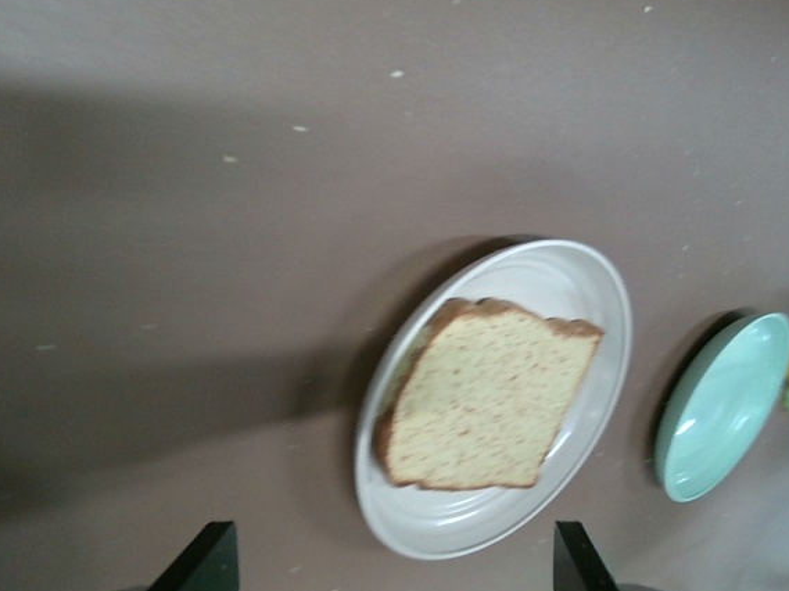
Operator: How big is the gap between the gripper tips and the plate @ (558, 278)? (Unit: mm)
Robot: Approx. 198 millimeters.
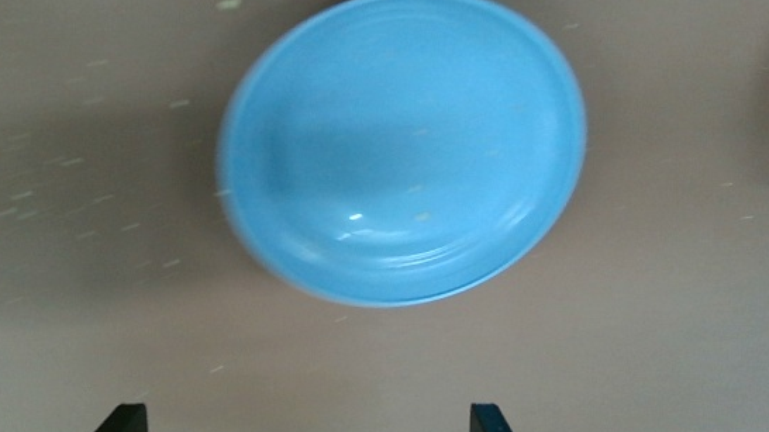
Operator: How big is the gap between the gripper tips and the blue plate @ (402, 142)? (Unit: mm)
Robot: Approx. 188 millimeters.
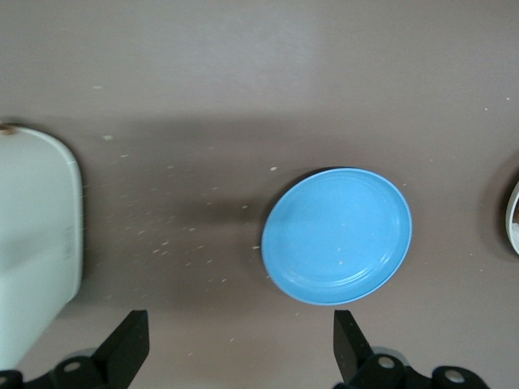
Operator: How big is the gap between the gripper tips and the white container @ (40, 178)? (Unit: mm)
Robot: Approx. 254 millimeters.
